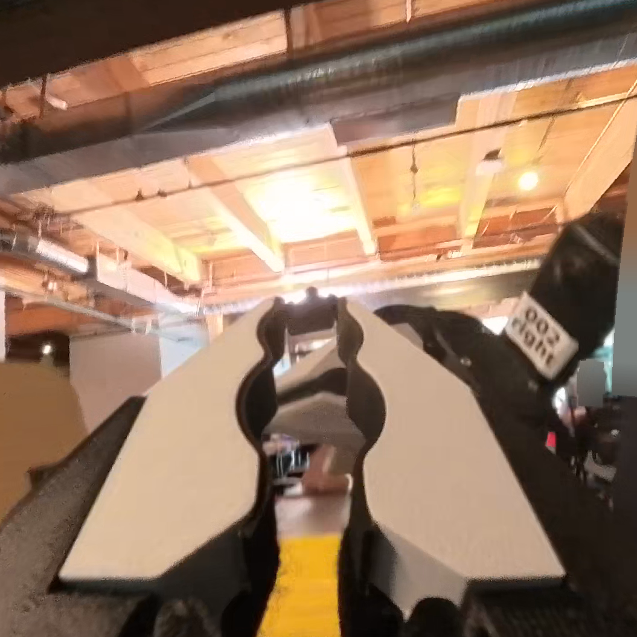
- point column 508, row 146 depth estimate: 471.2 centimeters
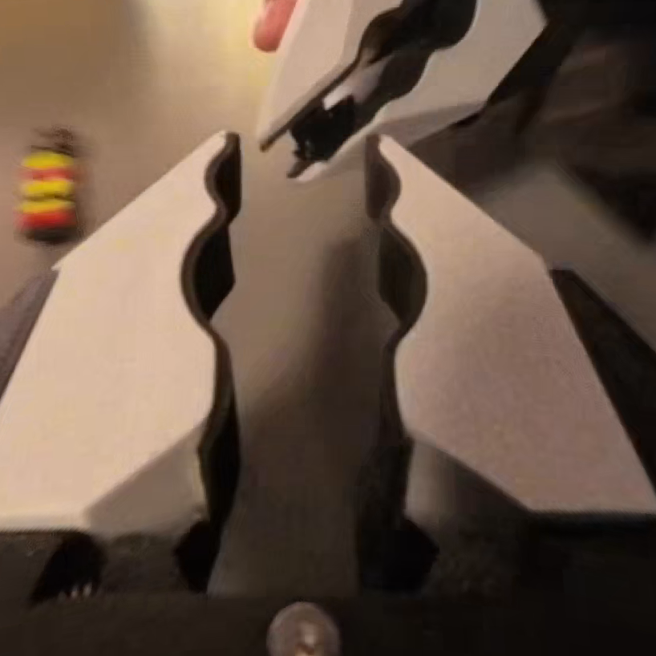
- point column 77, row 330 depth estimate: 8.5 centimeters
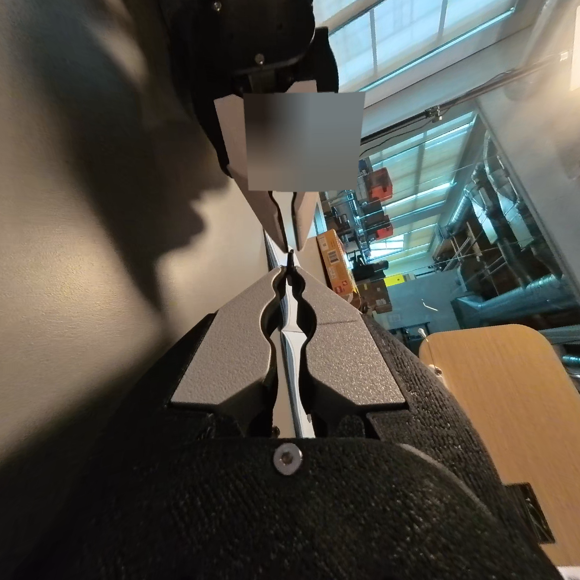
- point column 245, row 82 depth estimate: 15.8 centimeters
